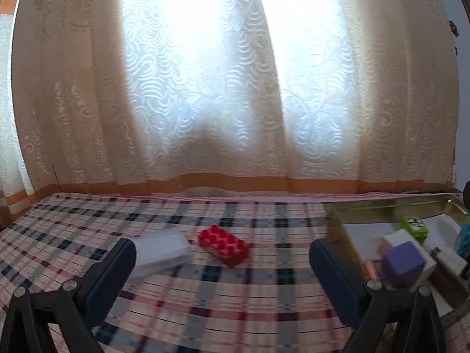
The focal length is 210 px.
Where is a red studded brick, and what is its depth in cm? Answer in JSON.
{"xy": [224, 245], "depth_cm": 23.7}
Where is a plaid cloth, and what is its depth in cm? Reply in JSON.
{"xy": [228, 323], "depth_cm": 15.7}
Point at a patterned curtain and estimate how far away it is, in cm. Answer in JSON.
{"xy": [228, 83], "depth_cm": 31.7}
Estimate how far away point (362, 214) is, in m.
0.243
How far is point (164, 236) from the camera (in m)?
0.253
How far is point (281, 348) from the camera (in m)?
0.127
